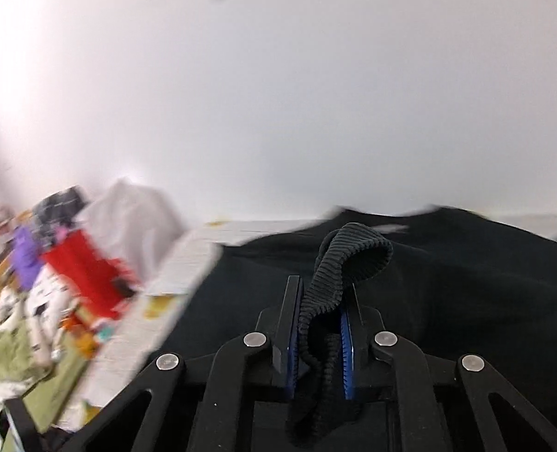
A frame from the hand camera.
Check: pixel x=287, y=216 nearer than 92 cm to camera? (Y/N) Y
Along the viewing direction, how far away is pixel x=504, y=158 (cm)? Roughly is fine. Roughly 32 cm.
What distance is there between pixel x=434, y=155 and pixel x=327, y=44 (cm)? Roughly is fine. Around 23 cm.
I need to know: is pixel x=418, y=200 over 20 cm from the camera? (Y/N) Y
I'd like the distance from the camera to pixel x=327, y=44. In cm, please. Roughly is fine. Its depth is about 32 cm.
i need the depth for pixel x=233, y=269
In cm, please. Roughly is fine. I'd estimate 40 cm.
